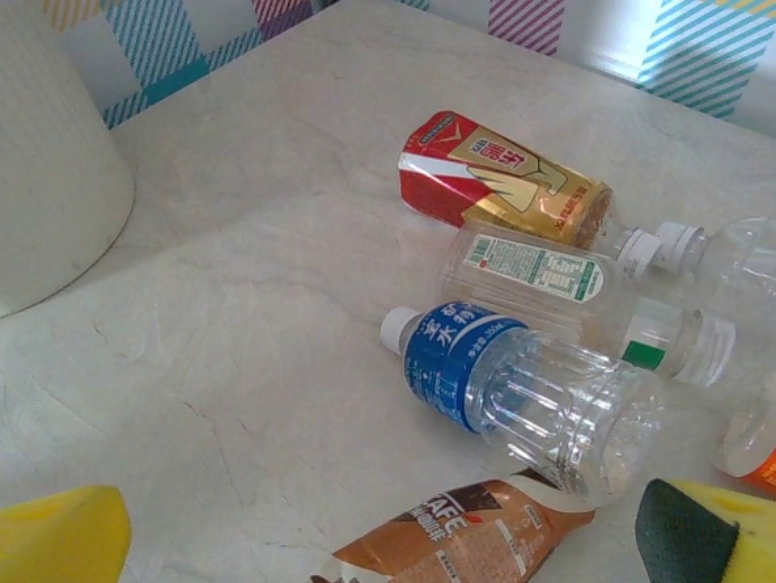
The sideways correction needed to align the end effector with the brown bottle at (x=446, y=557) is 0.029 m to the right.
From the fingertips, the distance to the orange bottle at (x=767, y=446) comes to 0.224 m.
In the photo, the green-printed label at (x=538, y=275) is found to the right of the gripper.
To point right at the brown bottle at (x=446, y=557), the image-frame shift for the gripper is down.
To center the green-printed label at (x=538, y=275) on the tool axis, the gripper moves 0.090 m to the right and 0.036 m down.
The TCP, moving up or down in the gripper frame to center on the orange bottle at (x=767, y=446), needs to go 0.082 m down.
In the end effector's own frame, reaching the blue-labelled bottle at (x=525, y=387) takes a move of 0.068 m to the right, 0.062 m down and 0.131 m forward.
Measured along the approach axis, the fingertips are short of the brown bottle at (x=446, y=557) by 0.081 m.
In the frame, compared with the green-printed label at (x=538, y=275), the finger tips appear lower.
